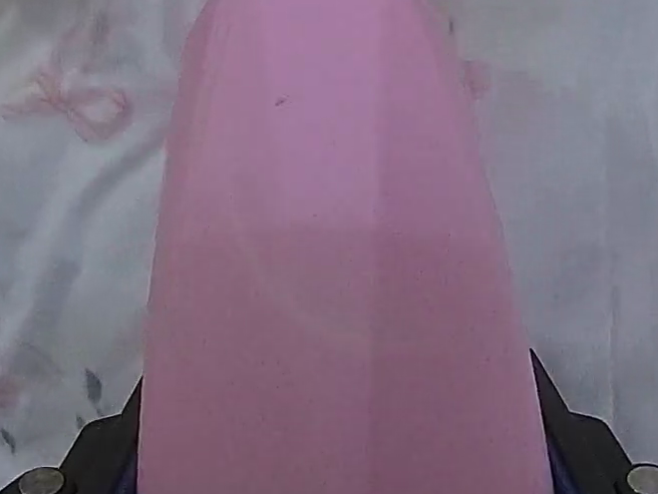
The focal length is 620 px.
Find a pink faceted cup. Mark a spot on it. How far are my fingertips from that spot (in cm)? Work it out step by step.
Where the fingertips would meet: at (348, 376), depth ~ 12.9 cm
Pink faceted cup: at (333, 262), depth ~ 8.0 cm
Ahead = object depth - fingertip depth = 8.0 - 12.9 = -4.9 cm
Right of the fingertips ~ -0.2 cm
Down from the fingertips ~ -2.9 cm
Straight-line distance = sqrt(ahead**2 + right**2 + down**2) = sqrt((-4.9)**2 + (-0.2)**2 + (-2.9)**2) = 5.7 cm
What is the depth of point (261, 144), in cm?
8.7
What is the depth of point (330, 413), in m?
0.07
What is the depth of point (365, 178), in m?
0.09
